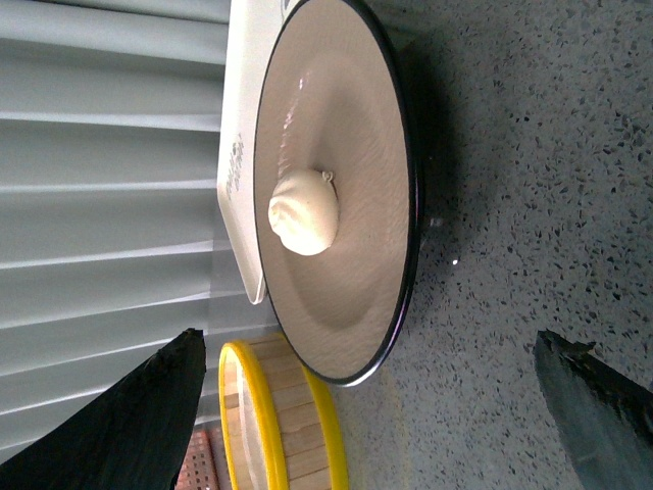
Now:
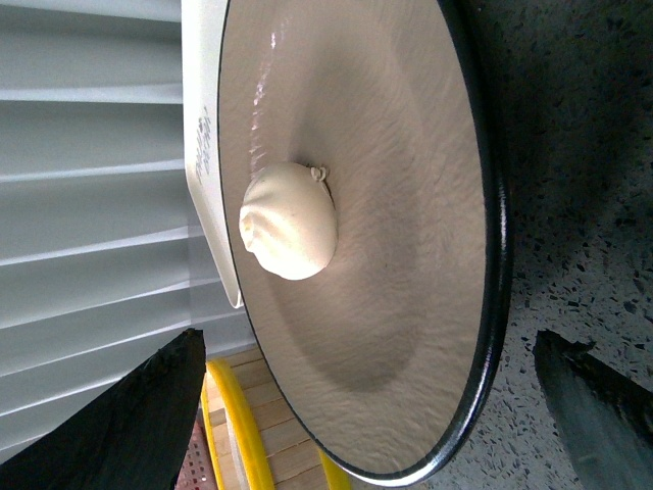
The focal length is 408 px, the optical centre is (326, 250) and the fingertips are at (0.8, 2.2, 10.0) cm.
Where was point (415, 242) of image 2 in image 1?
[387, 216]
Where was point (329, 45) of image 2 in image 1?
[338, 89]
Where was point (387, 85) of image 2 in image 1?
[372, 114]
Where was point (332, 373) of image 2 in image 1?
[329, 323]
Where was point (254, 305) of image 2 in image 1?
[274, 282]
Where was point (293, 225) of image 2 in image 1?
[308, 209]
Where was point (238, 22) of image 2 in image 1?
[276, 71]
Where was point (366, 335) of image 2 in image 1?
[355, 291]
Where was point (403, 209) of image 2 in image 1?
[380, 195]
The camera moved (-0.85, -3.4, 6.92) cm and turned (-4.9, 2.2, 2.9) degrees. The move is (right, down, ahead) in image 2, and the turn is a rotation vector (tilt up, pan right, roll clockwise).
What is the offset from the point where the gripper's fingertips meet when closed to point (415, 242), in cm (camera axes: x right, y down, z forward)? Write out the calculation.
Same point in image 1: (387, 216)
Lens distortion: small
With the camera's turn undone = (387, 216) rotated by (4.9, -2.2, -2.9) degrees = (369, 178)
Parallax in y = 178 - 242 = -64 px
Pixels from centre = 178 - 250 = -72 px
Depth = (focal length · move down - pixels from centre · move ahead) / parallax = (408 · (-3.4) - (-72) · 6.92) / (-64) = (-1387.2 - (-498.24)) / (-64) = -888.96 / (-64) = 13.9 cm
Right of the camera = (x - centre x) · depth / focal length = (415 - 326) · 13.9 / 408 = 3.0 cm
Down from the camera = (y - centre y) · depth / focal length = (242 - 250) · 13.9 / 408 = -0.3 cm
Offset = (right, down, depth) - fingertips = (3.0, -0.3, 13.9) - (0.8, 2.2, 10.0) = (2.2, -2.5, 3.9) cm
Would the fingertips close on that exact spot? no
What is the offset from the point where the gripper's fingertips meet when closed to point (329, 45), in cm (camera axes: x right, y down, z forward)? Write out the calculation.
Same point in image 1: (338, 89)
Lens distortion: small
With the camera's turn undone = (338, 89) rotated by (4.9, -2.2, -2.9) degrees = (313, 47)
Parallax in x = 313 - 329 = -16 px
Pixels from centre = 313 - 326 = -13 px
Depth = (focal length · move right - pixels from centre · move ahead) / parallax = (408 · (-0.85) - (-13) · 6.92) / (-16) = (-346.8 - (-89.96)) / (-16) = -256.84 / (-16) = 16.1 cm
Right of the camera = (x - centre x) · depth / focal length = (329 - 326) · 16.1 / 408 = 0.1 cm
Down from the camera = (y - centre y) · depth / focal length = (45 - 250) · 16.1 / 408 = -8.1 cm
Offset = (right, down, depth) - fingertips = (0.1, -8.1, 16.1) - (0.8, 2.2, 10.0) = (-0.7, -10.3, 6.1) cm
Would the fingertips close on that exact spot? no
